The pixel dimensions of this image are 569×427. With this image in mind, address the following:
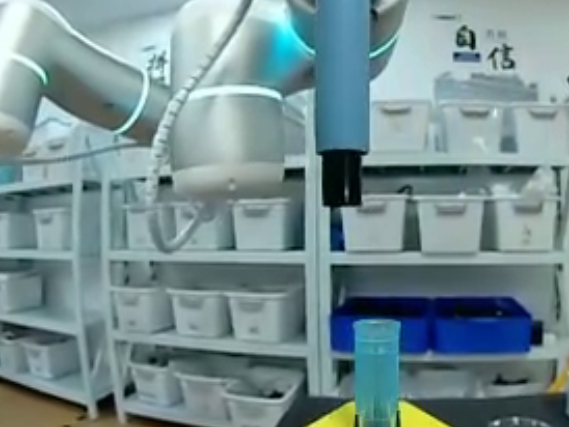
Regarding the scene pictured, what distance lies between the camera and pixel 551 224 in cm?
153.7

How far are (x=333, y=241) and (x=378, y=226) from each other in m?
0.239

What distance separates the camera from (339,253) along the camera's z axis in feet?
6.023

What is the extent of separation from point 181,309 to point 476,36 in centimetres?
219.1

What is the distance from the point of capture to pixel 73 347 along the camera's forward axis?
2.677m

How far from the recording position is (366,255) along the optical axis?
1777mm

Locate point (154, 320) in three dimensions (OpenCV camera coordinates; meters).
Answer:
(-0.684, 0.527, 2.144)

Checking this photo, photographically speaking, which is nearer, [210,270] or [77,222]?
[77,222]

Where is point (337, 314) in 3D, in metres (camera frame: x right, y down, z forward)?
(0.223, 0.434, 1.853)

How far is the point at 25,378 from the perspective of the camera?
247.9 cm

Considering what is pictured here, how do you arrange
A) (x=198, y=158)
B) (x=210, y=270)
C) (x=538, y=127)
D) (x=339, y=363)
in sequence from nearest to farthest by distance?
(x=198, y=158) < (x=538, y=127) < (x=339, y=363) < (x=210, y=270)

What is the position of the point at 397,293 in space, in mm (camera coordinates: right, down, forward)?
(606, 432, 2285)

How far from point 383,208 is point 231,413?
1128 millimetres

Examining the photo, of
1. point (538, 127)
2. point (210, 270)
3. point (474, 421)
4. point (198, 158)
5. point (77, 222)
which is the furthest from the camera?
point (210, 270)

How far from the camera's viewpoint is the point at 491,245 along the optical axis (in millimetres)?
1705

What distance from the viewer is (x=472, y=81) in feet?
7.214

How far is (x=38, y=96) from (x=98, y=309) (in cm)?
261.3

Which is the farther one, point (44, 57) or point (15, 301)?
point (15, 301)

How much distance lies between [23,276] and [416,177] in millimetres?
2682

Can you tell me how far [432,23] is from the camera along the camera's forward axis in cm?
230.3

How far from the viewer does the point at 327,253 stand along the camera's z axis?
1863 millimetres

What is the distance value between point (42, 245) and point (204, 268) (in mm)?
1047

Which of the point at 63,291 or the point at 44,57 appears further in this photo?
the point at 63,291
